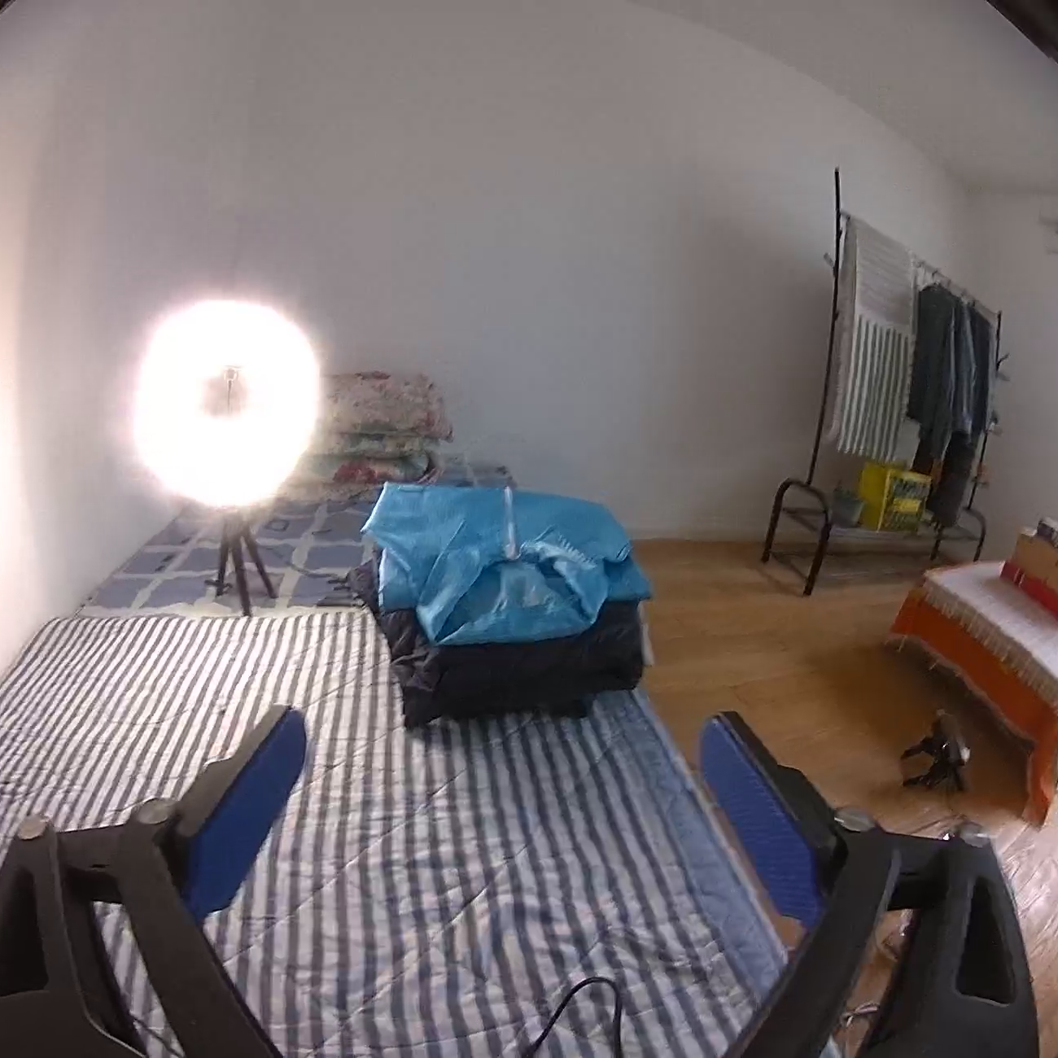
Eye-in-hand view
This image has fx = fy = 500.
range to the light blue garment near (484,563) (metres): 0.59
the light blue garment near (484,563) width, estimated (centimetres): 33
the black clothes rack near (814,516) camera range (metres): 1.72
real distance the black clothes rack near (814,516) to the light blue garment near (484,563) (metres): 1.73
